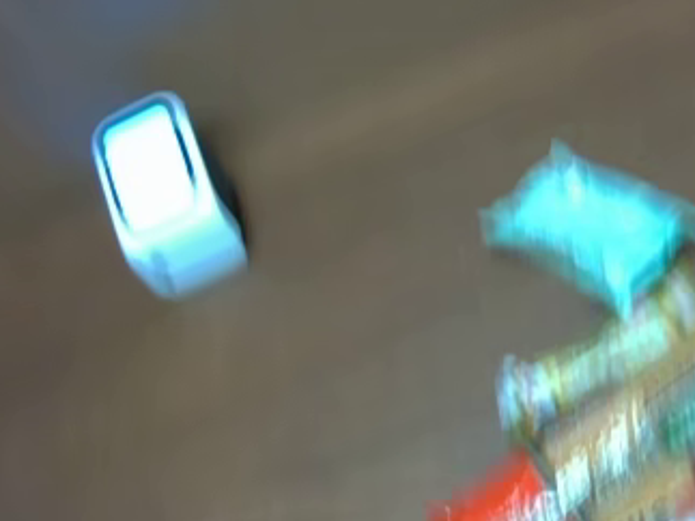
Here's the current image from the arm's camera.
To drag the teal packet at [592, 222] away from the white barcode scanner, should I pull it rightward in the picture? Yes.
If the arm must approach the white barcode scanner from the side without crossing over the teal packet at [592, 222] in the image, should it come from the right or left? Left.
